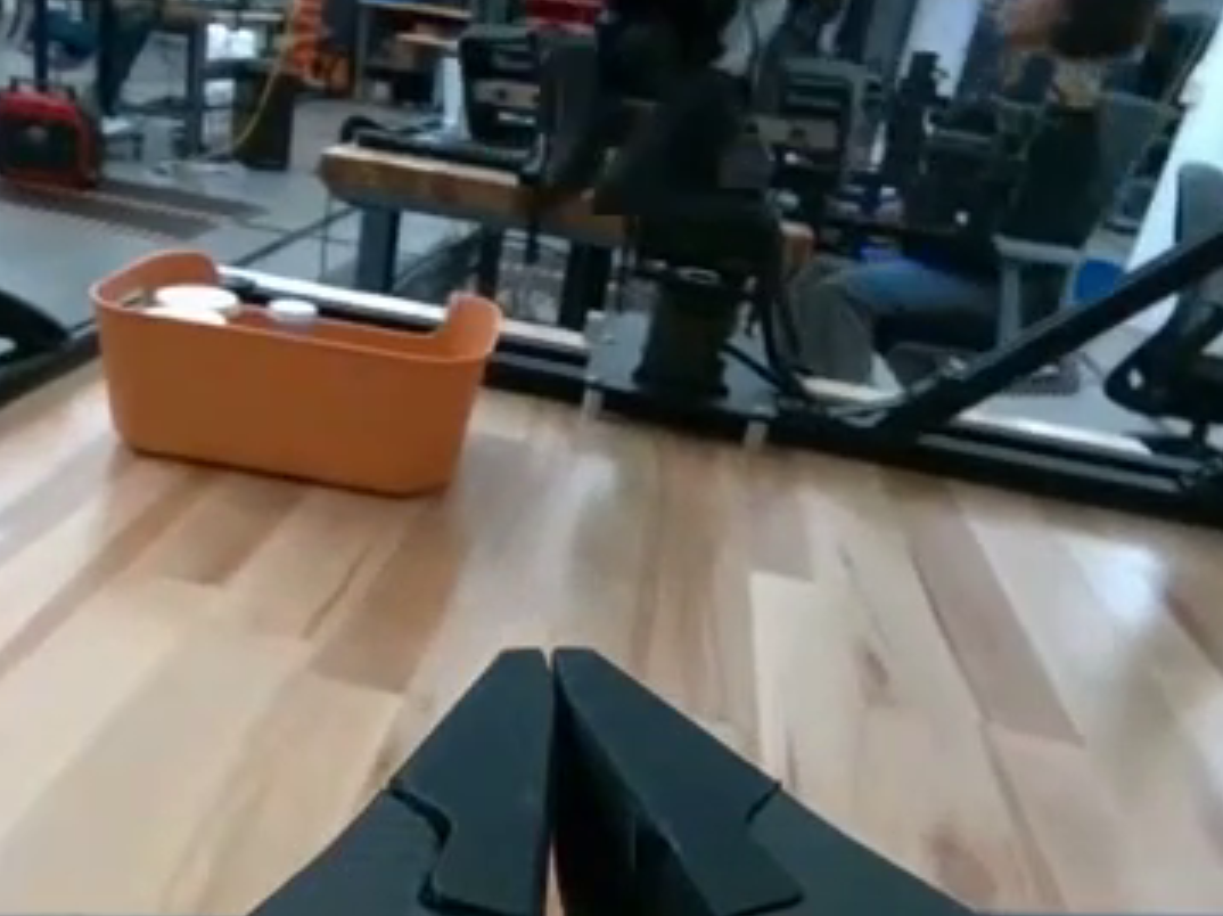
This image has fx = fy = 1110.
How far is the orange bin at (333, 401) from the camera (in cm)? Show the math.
Physical size: about 18.3 cm
Edges: (99, 344), (474, 402)
Size in pixels = sqrt((474 - 99)^2 + (402 - 344)^2) = 379 px
Distance from the camera = focal length * physical size / size in pixels = 1110 * 18.3 / 379 = 53.6 cm
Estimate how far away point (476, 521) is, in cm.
54.7
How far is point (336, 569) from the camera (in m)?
0.48
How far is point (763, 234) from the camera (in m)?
0.67
